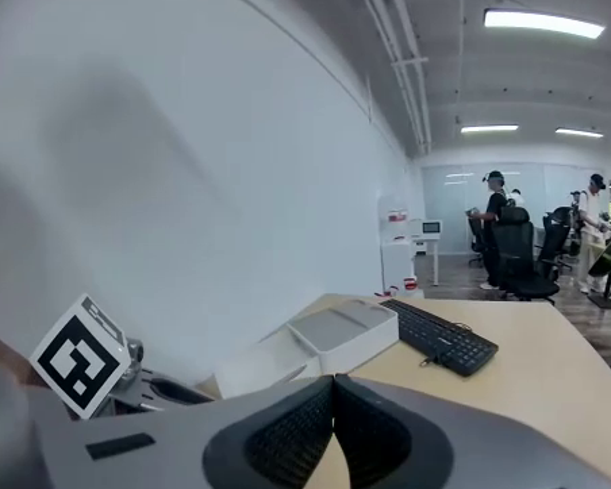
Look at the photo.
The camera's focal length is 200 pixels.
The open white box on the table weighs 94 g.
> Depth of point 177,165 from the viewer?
From the viewpoint of this photo, point 177,165 is 47.2 cm away.
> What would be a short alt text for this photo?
Gripper's view of a desk in an office
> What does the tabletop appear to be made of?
It appears to be made of light-coloured wood or a wood-look laminate.
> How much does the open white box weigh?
94 g
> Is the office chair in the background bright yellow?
No, it's black.
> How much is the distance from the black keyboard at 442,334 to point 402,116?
The distance from the black keyboard at 442,334 to point 402,116 is 422.2 cm.
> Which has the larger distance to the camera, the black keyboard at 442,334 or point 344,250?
Out of the black keyboard at 442,334 and point 344,250, the one further from the camera is point 344,250.
